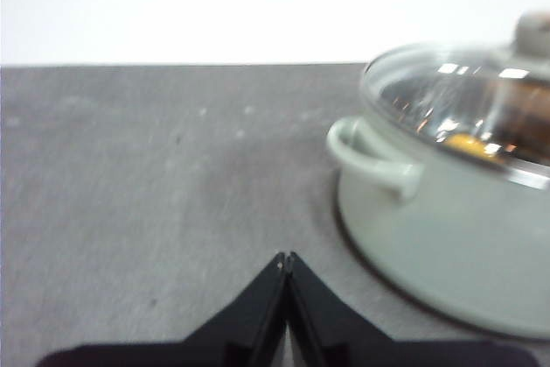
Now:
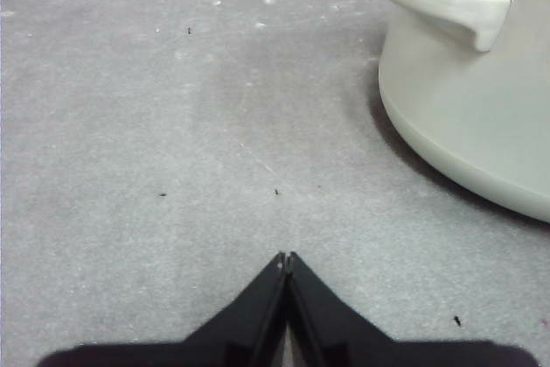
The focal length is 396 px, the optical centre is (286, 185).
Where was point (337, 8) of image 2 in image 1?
[307, 116]
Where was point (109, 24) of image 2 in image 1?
[107, 133]
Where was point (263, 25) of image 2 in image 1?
[243, 134]
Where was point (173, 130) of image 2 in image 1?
[164, 239]
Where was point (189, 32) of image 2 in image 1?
[178, 141]
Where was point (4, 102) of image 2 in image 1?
[12, 213]
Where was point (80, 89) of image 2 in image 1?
[80, 199]
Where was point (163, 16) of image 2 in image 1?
[155, 124]
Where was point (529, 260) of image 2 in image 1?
hidden
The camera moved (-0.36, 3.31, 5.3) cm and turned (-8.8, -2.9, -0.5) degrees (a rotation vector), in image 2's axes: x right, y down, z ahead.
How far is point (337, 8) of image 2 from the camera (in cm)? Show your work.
Match in image 1: (307, 116)
Lens distortion: small
Corrected for the turn = (307, 116) rotated by (8.8, 2.9, 0.5) degrees = (329, 51)
Shift in y = 51 − 8 = 43 px
Pixels from centre = 51 − 185 = -134 px
Depth = (focal length × move down − pixels from centre × move ahead) ÷ shift = (396 × 3.31 − (-134) × 5.3) ÷ 43 = (1310.76 − (-710.2)) ÷ 43 = 2020.96 ÷ 43 = 47.0 cm
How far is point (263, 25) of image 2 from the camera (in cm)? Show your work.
Match in image 1: (243, 134)
Lens distortion: small
Corrected for the turn = (243, 134) rotated by (8.8, 2.9, 0.5) degrees = (263, 70)
Shift in y = 70 − 25 = 45 px
Pixels from centre = 70 − 185 = -115 px
Depth = (focal length × move down − pixels from centre × move ahead) ÷ shift = (396 × 3.31 − (-115) × 5.3) ÷ 45 = (1310.76 − (-609.5)) ÷ 45 = 1920.26 ÷ 45 = 42.7 cm
